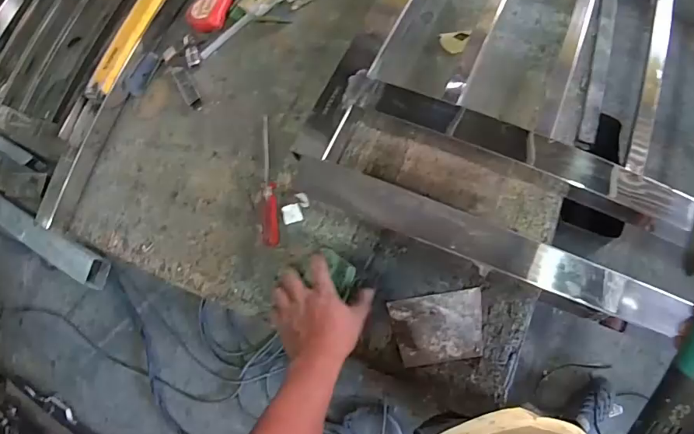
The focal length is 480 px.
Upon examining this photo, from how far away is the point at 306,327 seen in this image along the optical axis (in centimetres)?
53.0

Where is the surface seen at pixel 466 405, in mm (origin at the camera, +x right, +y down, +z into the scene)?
(146, 236, 554)

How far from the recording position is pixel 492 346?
57.6cm

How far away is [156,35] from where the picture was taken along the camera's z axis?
835 mm

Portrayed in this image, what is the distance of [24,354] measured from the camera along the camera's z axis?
1454 millimetres

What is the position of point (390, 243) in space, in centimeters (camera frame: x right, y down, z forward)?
(5.9, 3.6, 64.6)

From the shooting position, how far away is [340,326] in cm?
54.4

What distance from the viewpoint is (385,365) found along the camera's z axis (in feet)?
1.948

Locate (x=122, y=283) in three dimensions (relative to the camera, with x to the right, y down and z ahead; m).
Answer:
(-0.741, 0.211, 1.441)

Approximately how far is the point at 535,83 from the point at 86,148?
30.95 inches

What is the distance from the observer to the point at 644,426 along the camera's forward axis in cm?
34.8

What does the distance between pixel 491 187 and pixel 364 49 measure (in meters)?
0.260

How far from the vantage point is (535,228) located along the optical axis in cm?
60.9

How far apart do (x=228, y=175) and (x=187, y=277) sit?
0.166 meters

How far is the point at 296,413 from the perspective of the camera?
0.443 meters
